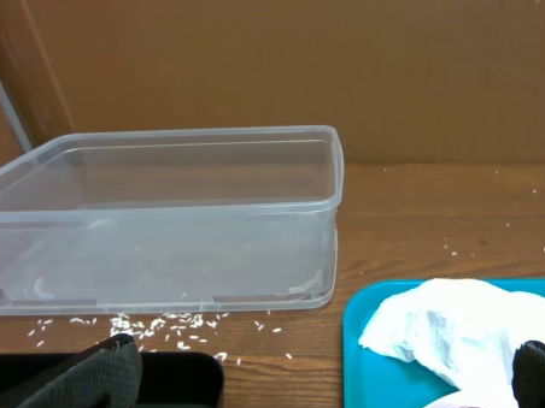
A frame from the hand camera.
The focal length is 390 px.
Prompt: If the camera rolled a half turn around its lens axis, which side of the image would the big teal serving tray at <391, 385> be on, left or right? Answer in JSON.
Response: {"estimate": "left"}

Prompt: If the image centre were the origin and the x-axis pointed left, would the big teal serving tray at <391, 385>'s x value be positive or negative? Answer in JSON.
Response: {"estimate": "negative"}

